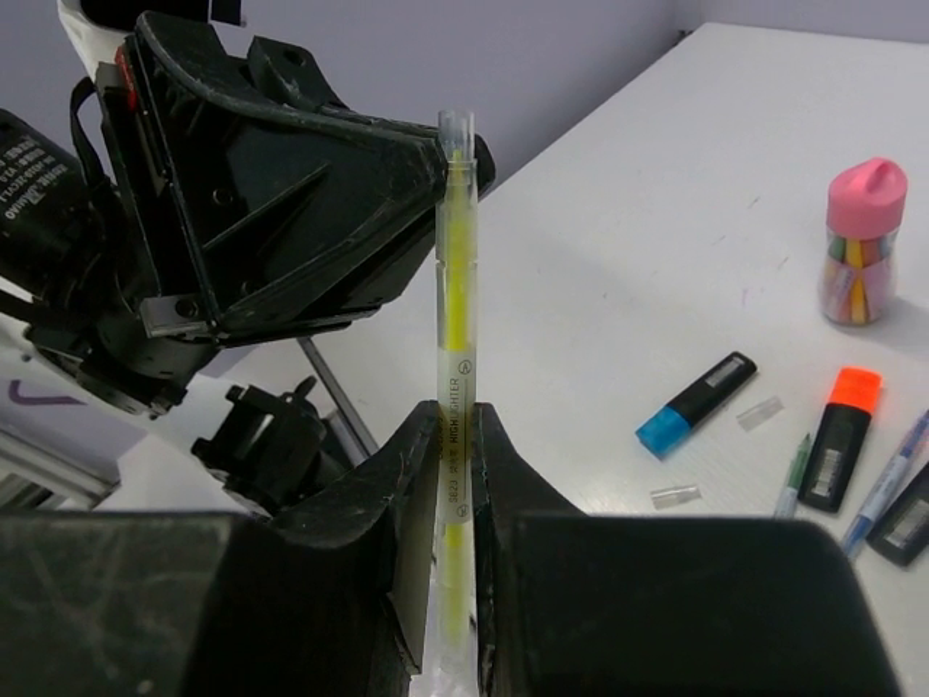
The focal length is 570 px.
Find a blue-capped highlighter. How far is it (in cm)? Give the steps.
Location: (682, 414)
Opposite edges: (646, 448), (747, 357)
Size in the image = √((747 − 646)² + (448 − 357)²) = 136 px
True size ≈ 10.6 cm
Depth = focal length × true size / size in the image = 570 × 10.6 / 136 = 44.4 cm
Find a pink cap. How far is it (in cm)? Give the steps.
Location: (868, 192)
Opposite edges: (867, 161), (867, 238)
Size in the image = 238 − 161 = 77 px
True size ≈ 4.8 cm
Depth = focal length × true size / size in the image = 570 × 4.8 / 77 = 35.5 cm
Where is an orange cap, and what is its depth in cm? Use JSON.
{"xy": [857, 388], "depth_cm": 38.7}
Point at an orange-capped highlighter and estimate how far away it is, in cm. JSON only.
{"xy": [844, 424], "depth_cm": 37.6}
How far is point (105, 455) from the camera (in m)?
0.69
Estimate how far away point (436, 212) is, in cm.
13.5
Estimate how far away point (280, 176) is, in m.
0.15
